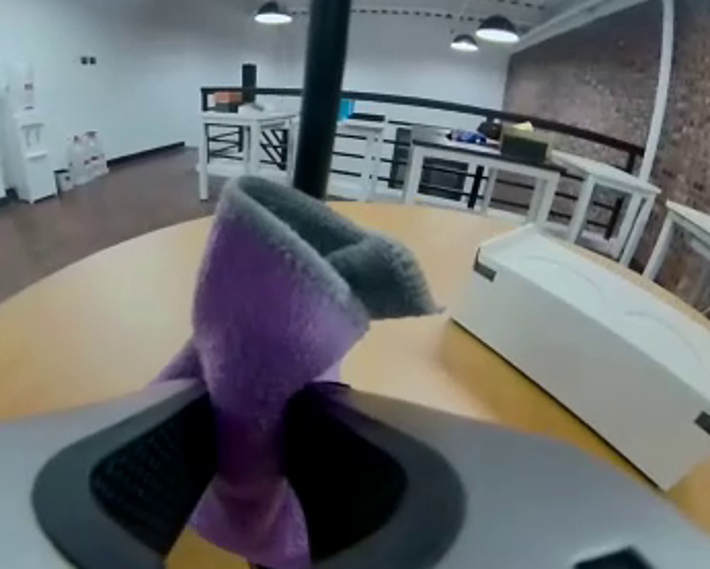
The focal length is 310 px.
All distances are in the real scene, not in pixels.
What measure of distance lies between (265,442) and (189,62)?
5.246 metres

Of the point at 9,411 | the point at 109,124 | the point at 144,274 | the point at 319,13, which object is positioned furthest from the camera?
the point at 109,124

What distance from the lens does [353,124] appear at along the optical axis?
5.792 feet

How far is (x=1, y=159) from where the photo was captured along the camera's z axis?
1.451 m

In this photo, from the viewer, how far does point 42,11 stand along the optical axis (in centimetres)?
117.9

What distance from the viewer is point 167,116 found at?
3399mm

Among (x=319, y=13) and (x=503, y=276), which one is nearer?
(x=319, y=13)

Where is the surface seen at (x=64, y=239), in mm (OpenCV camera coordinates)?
(-1913, -232, 1453)

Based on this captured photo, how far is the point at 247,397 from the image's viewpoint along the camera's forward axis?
0.087 meters

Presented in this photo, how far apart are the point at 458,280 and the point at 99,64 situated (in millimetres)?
4130

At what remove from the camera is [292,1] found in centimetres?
400.7

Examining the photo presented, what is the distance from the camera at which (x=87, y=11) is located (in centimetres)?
162.9

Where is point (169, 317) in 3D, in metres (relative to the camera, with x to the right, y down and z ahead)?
(-0.167, 0.036, 0.251)

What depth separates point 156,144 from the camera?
341.4 cm

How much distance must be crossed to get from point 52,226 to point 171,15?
3.566 m

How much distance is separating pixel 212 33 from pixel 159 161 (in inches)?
98.70

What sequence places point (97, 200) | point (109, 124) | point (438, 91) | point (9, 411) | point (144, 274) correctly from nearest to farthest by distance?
point (9, 411) < point (144, 274) < point (97, 200) < point (109, 124) < point (438, 91)

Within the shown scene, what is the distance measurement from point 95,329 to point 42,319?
6.1 centimetres

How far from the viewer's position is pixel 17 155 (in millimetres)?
1468

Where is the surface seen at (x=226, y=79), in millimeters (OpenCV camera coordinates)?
(-2079, -3621, 4338)

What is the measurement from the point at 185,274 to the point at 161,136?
4.503 meters

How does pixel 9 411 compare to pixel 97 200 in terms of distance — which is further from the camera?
pixel 97 200

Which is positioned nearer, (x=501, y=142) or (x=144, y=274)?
(x=144, y=274)
